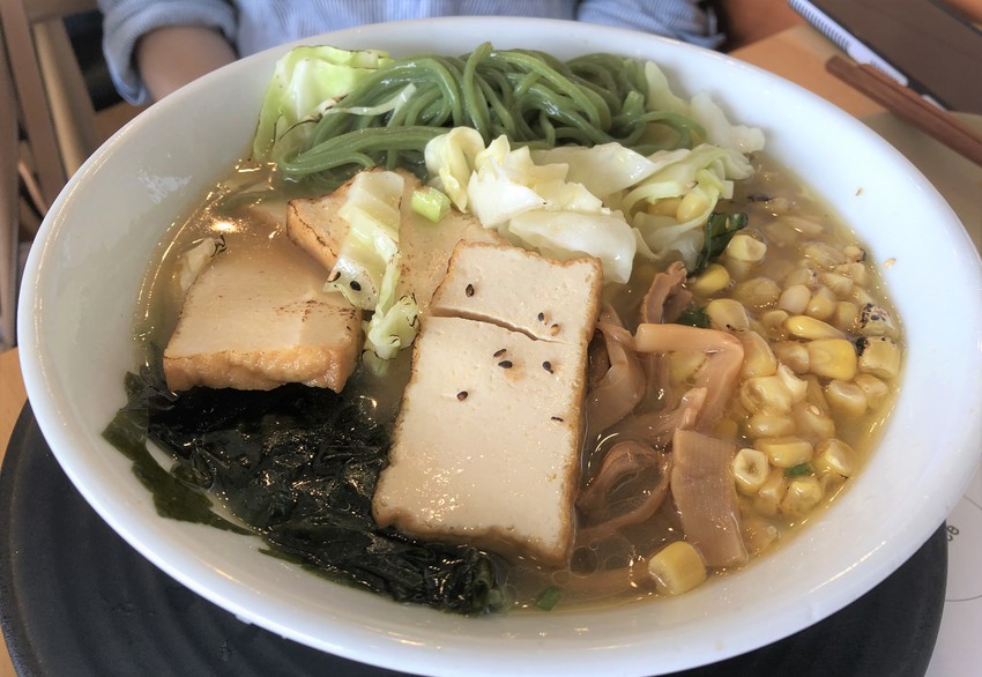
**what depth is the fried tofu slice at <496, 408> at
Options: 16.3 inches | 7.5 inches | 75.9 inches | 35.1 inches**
7.5 inches

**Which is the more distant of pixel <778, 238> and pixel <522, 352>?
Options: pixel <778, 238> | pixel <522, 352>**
pixel <778, 238>

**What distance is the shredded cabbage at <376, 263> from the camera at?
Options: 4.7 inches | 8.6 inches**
8.6 inches

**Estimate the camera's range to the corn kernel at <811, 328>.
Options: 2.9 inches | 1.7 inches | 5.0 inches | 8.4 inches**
8.4 inches

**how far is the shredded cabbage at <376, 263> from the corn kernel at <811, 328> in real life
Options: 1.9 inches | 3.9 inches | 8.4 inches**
3.9 inches

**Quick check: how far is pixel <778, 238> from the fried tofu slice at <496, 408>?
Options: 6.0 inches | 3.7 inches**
3.7 inches

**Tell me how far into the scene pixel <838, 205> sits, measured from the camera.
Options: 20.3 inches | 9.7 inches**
9.7 inches

